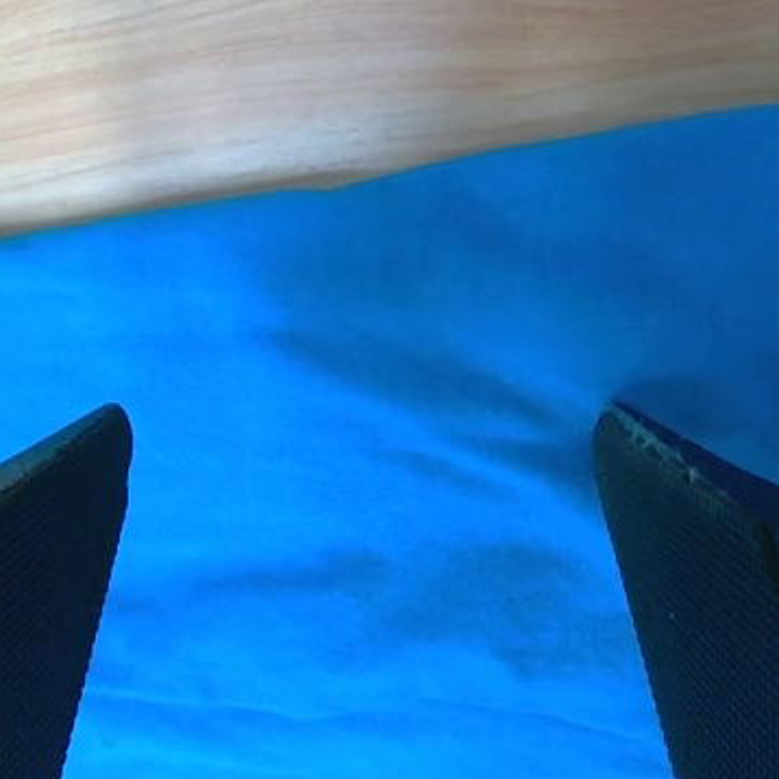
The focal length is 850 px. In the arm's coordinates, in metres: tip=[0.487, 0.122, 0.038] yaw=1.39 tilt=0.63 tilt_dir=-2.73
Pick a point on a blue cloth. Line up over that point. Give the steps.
Blue cloth: at (368, 634)
Going straight down, the gripper lands at: (391, 394)
Gap right in the image ~ -0.005 m
Gap up in the image ~ -0.060 m
Image right, in the arm's axes = (cos(yaw), sin(yaw)) = (cos(1.39), sin(1.39)) = (0.180, 0.984)
Image up, in the arm's axes = (-sin(yaw), cos(yaw)) = (-0.984, 0.180)
Move = gap right * image right + gap up * image up = -0.005 * (0.180, 0.984) + (-0.060) * (-0.984, 0.180) = (0.058, -0.016) m
Target = tip + move = (0.487, 0.122) + (0.058, -0.016) = (0.545, 0.106) m
Distance to move = sqrt(0.058**2 + (-0.016)**2) = 0.060 m
Lined up to begin with (within 0.02 m)? 0.060 >= 0.02, so no
